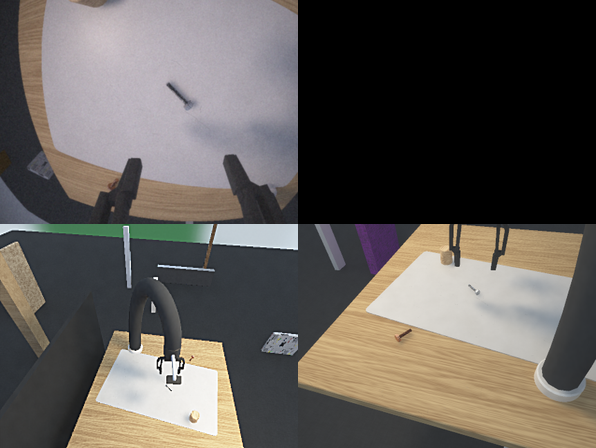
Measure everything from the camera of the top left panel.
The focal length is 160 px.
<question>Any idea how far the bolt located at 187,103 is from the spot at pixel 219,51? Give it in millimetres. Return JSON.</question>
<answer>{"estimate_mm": 80}</answer>
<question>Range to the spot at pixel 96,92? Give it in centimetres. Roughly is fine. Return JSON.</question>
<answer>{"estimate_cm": 23}</answer>
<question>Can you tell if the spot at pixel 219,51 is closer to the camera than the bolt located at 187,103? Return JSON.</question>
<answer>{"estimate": true}</answer>
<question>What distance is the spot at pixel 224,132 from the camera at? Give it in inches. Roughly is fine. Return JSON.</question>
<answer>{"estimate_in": 9}</answer>
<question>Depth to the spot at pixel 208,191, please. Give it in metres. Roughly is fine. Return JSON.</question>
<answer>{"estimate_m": 0.30}</answer>
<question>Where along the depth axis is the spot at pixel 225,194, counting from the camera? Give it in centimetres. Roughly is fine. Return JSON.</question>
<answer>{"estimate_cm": 30}</answer>
